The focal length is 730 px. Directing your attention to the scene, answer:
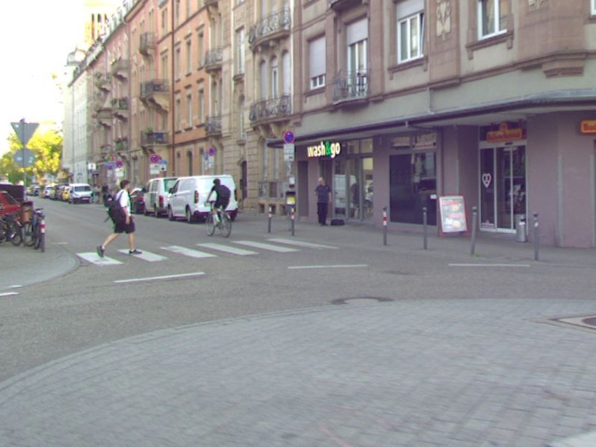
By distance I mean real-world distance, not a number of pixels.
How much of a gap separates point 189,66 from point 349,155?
2416 centimetres

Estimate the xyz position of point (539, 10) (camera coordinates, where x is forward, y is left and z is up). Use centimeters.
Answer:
(1607, -559, 478)

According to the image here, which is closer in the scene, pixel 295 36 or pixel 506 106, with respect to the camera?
pixel 506 106

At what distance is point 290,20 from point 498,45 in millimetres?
14366

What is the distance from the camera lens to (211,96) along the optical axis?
137ft

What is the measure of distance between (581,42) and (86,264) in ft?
38.9

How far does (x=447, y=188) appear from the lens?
777 inches

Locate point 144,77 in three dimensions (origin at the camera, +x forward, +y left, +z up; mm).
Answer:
(59840, 12299, 11503)

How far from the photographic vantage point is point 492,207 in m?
19.6

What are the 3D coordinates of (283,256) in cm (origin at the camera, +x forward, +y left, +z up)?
(1656, 29, -71)

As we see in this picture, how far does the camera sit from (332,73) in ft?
86.7

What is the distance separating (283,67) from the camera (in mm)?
31848

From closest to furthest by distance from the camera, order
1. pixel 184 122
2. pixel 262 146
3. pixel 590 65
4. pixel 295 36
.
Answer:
pixel 590 65
pixel 295 36
pixel 262 146
pixel 184 122

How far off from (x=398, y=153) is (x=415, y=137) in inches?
39.0

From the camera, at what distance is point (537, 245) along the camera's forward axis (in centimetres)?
1387

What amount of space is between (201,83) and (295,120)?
15.1 metres

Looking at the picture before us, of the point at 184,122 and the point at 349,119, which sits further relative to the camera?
the point at 184,122

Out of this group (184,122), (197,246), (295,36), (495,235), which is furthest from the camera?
(184,122)

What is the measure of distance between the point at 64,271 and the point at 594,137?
11432mm

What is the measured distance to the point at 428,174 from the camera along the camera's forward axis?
71.8ft

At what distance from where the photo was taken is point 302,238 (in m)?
21.9

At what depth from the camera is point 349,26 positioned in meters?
25.6

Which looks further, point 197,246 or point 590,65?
point 197,246
